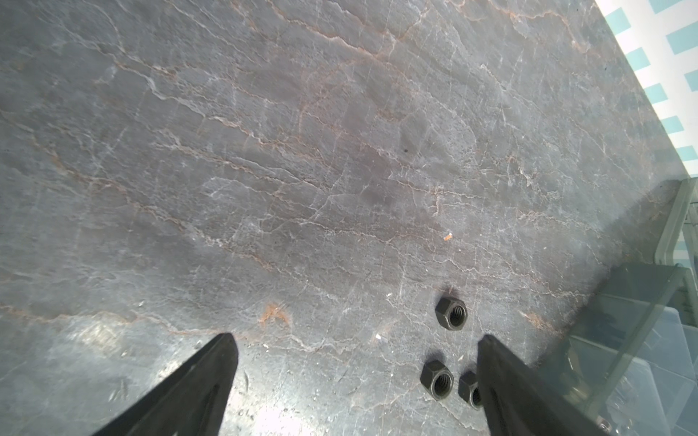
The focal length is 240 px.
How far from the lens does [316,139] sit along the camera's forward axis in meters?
0.161

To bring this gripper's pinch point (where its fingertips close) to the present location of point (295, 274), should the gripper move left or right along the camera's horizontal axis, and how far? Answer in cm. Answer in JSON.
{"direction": "left", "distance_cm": 3.6}

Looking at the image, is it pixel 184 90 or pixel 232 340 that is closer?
pixel 232 340

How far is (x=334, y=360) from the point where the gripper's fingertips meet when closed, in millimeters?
77

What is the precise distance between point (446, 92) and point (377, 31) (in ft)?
0.233

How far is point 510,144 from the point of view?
8.91 inches

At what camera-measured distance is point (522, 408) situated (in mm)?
70

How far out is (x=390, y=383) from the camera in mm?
174

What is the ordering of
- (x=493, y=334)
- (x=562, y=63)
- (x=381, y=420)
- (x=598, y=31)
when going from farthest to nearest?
(x=598, y=31) > (x=562, y=63) > (x=493, y=334) > (x=381, y=420)

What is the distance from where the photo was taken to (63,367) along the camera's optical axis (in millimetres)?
114

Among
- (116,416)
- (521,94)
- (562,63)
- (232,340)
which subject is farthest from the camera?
(562,63)

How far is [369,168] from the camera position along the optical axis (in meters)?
0.173

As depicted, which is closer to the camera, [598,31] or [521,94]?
[521,94]

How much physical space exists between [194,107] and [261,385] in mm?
155

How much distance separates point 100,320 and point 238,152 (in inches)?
4.04

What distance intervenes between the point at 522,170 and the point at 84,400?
0.334 m

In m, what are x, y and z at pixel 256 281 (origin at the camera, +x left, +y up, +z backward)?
(0.057, -0.039, -0.145)

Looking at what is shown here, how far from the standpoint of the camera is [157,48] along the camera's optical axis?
0.130 metres

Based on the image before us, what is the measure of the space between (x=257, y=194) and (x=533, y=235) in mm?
248

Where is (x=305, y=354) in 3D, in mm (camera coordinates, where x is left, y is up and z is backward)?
(29, -84, -154)

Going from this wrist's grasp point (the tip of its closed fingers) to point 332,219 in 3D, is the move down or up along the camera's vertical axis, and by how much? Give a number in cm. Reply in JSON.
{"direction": "up", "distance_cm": 4.6}

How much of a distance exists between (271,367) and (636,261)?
0.430 meters

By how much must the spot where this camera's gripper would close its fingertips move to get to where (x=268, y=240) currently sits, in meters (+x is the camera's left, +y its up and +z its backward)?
(0.051, 0.034, -0.052)

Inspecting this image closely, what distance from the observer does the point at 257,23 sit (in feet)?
0.489

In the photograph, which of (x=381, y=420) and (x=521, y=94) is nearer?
(x=381, y=420)

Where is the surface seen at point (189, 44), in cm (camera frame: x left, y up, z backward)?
(9.1, 8.8, -13.6)

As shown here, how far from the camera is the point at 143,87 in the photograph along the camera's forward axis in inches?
5.02
